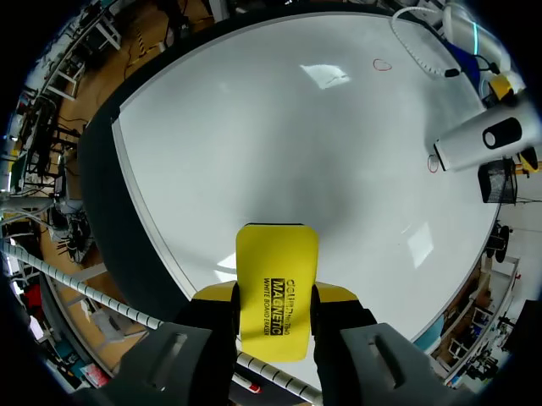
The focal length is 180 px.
Q1. Nearer to camera: point (392, 134), or point (233, 317)?
A1. Point (233, 317).

Q2. the depth at point (364, 78)?
A2. 6.5 in.

Q3. Estimate the distance from the camera to point (273, 215).
A3. 6.5 in.

